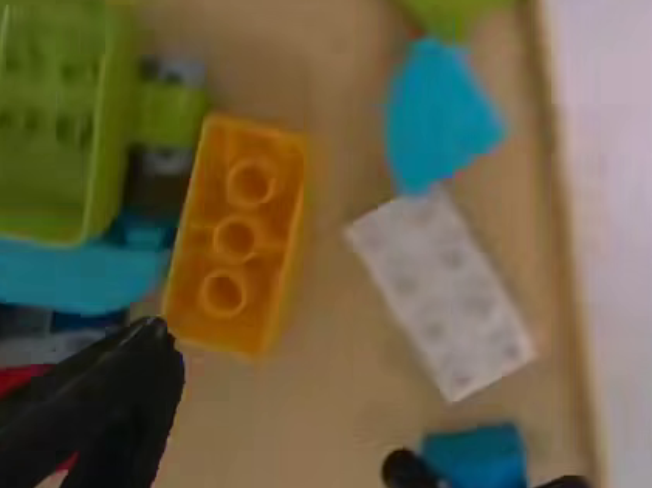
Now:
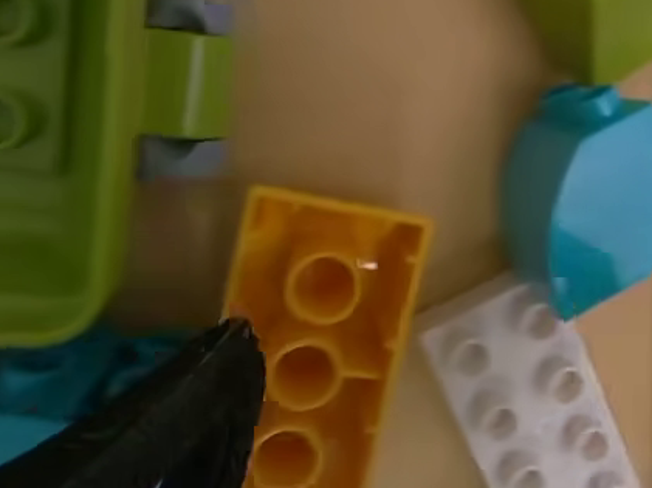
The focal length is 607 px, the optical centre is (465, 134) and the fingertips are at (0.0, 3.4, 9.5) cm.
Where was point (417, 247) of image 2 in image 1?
[306, 151]
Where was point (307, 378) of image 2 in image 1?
[238, 243]
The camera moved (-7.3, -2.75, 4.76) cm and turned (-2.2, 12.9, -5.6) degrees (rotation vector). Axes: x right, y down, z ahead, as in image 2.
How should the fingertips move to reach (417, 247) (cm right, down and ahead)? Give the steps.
Same point in image 1: (306, 151)
Lens distortion: small
Without the rotation = (306, 151) rotated by (2.2, -12.9, 5.6) degrees = (148, 104)
Parallax in x = 148 - 417 = -269 px
Pixels from centre = 148 - 465 = -317 px
Depth = (focal length * move right - pixels from centre * move ahead) / parallax = (607 * (-7.3) - (-317) * 4.76) / (-269) = (-4431.1 - (-1508.92)) / (-269) = -2922.18 / (-269) = 10.9 cm
Right of the camera = (x - centre x) * depth / focal length = (417 - 465) * 10.9 / 607 = -0.9 cm
Down from the camera = (y - centre y) * depth / focal length = (247 - 134) * 10.9 / 607 = 2.0 cm
From the fingertips = (right, down, depth) - fingertips = (-0.9, 2.0, 10.9) - (0.0, 3.4, 9.5) = (-0.9, -1.4, 1.4) cm
Between the fingers? no
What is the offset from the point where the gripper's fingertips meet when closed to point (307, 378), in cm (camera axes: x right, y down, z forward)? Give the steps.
Same point in image 1: (238, 243)
Lens distortion: small
Without the rotation = (238, 243) rotated by (2.2, -12.9, 5.6) degrees = (57, 198)
Parallax in x = 57 - 307 = -250 px
Pixels from centre = 57 - 465 = -408 px
Depth = (focal length * move right - pixels from centre * move ahead) / parallax = (607 * (-7.3) - (-408) * 4.76) / (-250) = (-4431.1 - (-1942.08)) / (-250) = -2489.02 / (-250) = 10.0 cm
Right of the camera = (x - centre x) * depth / focal length = (307 - 465) * 10.0 / 607 = -2.6 cm
Down from the camera = (y - centre y) * depth / focal length = (378 - 134) * 10.0 / 607 = 4.0 cm
From the fingertips = (right, down, depth) - fingertips = (-2.6, 4.0, 10.0) - (0.0, 3.4, 9.5) = (-2.6, 0.6, 0.5) cm
Between the fingers? maybe
